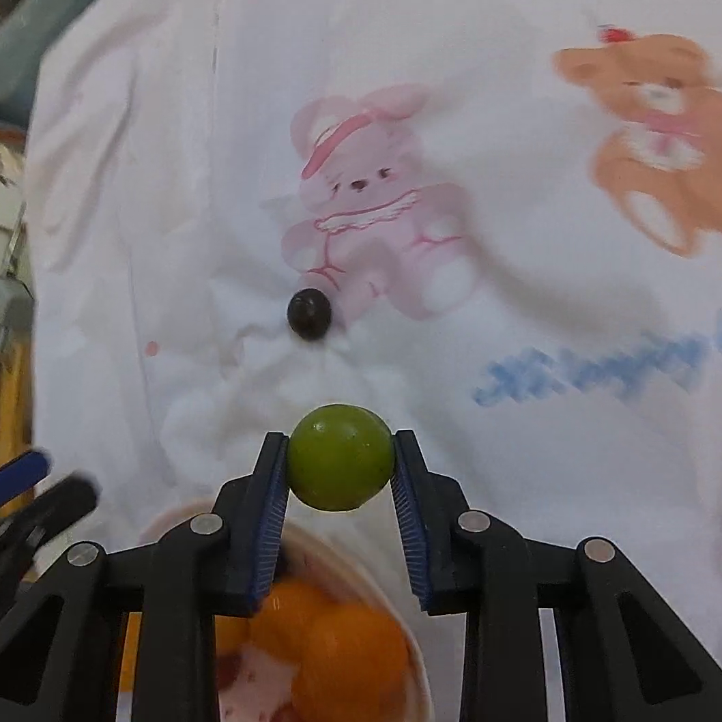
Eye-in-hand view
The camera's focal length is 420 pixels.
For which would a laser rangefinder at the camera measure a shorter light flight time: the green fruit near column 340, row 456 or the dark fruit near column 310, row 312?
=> the green fruit
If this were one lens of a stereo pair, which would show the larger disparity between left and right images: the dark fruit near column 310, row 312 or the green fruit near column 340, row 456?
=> the green fruit
